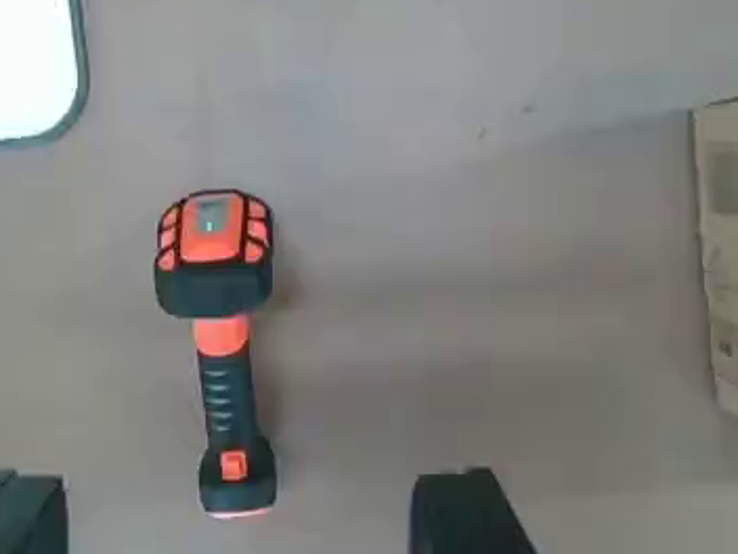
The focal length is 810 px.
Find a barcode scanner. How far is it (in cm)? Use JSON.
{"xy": [216, 233], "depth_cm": 46.6}
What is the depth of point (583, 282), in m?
0.54
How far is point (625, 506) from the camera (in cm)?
55.6
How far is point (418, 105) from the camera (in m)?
0.54
